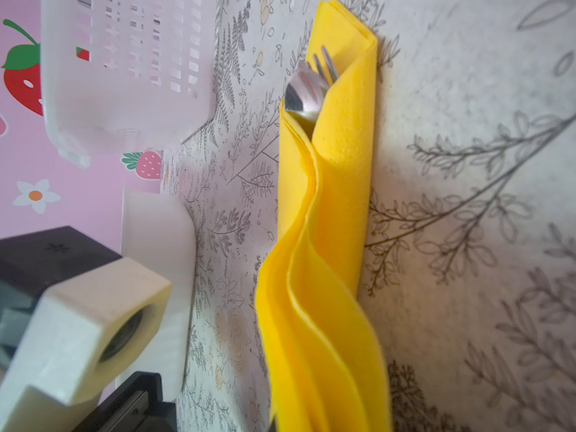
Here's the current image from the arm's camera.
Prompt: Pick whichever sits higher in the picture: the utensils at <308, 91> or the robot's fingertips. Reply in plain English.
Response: In the picture, the utensils at <308, 91> appears higher than the robot's fingertips.

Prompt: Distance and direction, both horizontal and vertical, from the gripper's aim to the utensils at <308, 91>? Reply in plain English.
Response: I'd say 5 mm to the left and 81 mm up.

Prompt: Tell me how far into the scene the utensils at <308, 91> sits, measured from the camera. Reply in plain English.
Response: 96 mm from the camera.

